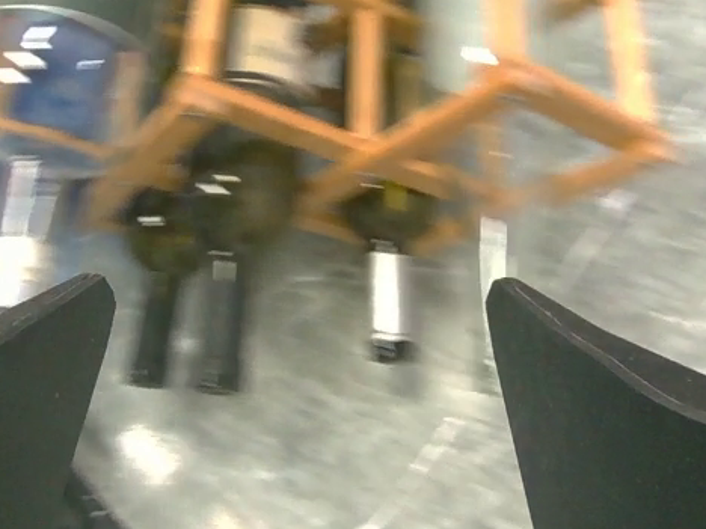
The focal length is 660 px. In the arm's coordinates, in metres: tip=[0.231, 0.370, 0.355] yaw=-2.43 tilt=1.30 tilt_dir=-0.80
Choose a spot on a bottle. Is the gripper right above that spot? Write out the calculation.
Bottle: pixel (389, 211)
Spot straight below the gripper: (406, 434)
Offset right in the image ≈ 0.002 m
Offset up in the image ≈ 0.130 m
Image right, in the arm's axes = (cos(yaw), sin(yaw)) = (cos(-2.43), sin(-2.43)) = (-0.757, -0.653)
Image up, in the arm's axes = (-sin(yaw), cos(yaw)) = (0.653, -0.757)
Move = offset right * image right + offset up * image up = 0.002 * (-0.757, -0.653) + 0.130 * (0.653, -0.757) = (0.083, -0.100) m
Goal = tip + move = (0.231, 0.370) + (0.083, -0.100) = (0.314, 0.270) m
Length of the move = sqrt(0.083^2 + (-0.100)^2) = 0.130 m
Lined up (within 0.02 m)? 0.130 >= 0.02, so no
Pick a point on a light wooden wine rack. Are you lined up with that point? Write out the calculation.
Light wooden wine rack: pixel (371, 154)
Spot straight below the gripper: (406, 434)
Offset right in the image ≈ 0.000 m
Offset up in the image ≈ 0.128 m
Image right, in the arm's axes = (cos(yaw), sin(yaw)) = (cos(-2.43), sin(-2.43)) = (-0.757, -0.653)
Image up, in the arm's axes = (-sin(yaw), cos(yaw)) = (0.653, -0.757)
Move = offset right * image right + offset up * image up = 0.000 * (-0.757, -0.653) + 0.128 * (0.653, -0.757) = (0.084, -0.097) m
Goal = tip + move = (0.231, 0.370) + (0.084, -0.097) = (0.315, 0.273) m
Length of the move = sqrt(0.084^2 + (-0.097)^2) = 0.128 m
Lined up (within 0.02 m)? 0.128 >= 0.02, so no
